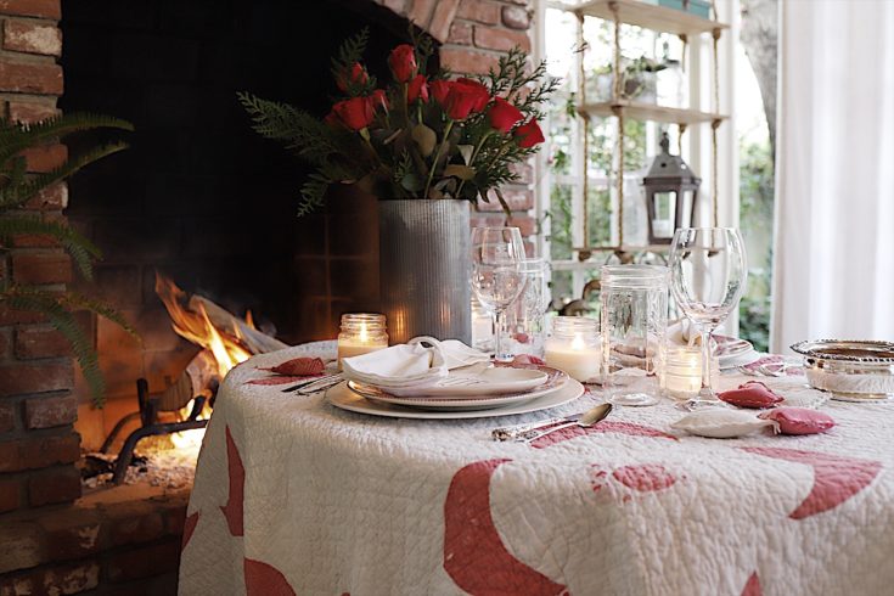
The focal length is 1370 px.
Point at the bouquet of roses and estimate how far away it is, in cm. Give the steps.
Location: (415, 128)
Edges: (257, 130), (541, 116)
Apparent size = sqrt((541 - 257)**2 + (130 - 116)**2) = 284 px
Physical size ~ 39.5 cm
Distance = focal length * physical size / apparent size = 1370 * 39.5 / 284 = 190.5 cm
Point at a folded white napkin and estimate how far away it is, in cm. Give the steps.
Location: (410, 363)
Edges: (344, 372), (485, 354)
Apparent size = sqrt((485 - 344)**2 + (372 - 354)**2) = 142 px
Physical size ~ 17.0 cm
Distance = focal length * physical size / apparent size = 1370 * 17.0 / 142 = 164.0 cm
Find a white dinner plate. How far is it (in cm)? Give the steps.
Location: (416, 412)
Edges: (333, 405), (582, 393)
Apparent size = sqrt((582 - 333)**2 + (405 - 393)**2) = 249 px
Physical size ~ 28.8 cm
Distance = focal length * physical size / apparent size = 1370 * 28.8 / 249 = 158.5 cm
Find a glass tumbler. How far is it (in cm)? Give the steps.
Location: (634, 331)
Edges: (631, 404), (635, 265)
Apparent size = sqrt((635 - 631)**2 + (404 - 265)**2) = 139 px
Physical size ~ 17.1 cm
Distance = focal length * physical size / apparent size = 1370 * 17.1 / 139 = 168.5 cm
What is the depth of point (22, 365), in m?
2.217
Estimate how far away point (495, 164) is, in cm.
193.0
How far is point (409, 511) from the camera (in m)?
1.378
